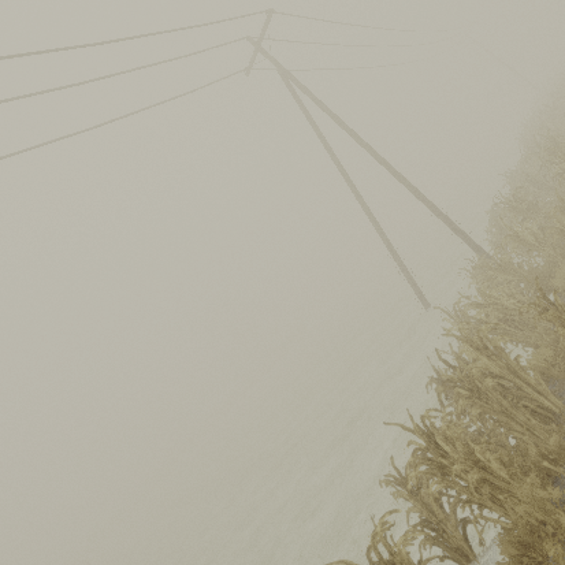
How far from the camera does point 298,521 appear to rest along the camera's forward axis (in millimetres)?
13931

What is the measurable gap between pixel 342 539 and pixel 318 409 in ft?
38.7

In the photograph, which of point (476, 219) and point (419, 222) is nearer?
point (476, 219)

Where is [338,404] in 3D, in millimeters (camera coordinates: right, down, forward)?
(2638, 5313, 20171)

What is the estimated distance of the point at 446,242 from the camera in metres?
30.4

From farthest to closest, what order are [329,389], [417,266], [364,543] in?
[417,266]
[329,389]
[364,543]

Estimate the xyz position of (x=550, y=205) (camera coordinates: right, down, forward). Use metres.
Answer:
(8.69, -2.48, 13.16)

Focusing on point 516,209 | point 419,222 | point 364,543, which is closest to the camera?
point 364,543

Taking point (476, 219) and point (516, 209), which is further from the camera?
point (476, 219)

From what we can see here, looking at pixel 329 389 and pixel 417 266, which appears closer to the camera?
pixel 329 389

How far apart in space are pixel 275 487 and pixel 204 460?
3076 centimetres

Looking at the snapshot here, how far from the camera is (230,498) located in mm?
23095

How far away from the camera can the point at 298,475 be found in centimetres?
1721

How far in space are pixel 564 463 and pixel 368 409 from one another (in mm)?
11052

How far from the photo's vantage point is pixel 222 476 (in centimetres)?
2984

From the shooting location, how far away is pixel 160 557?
25848mm
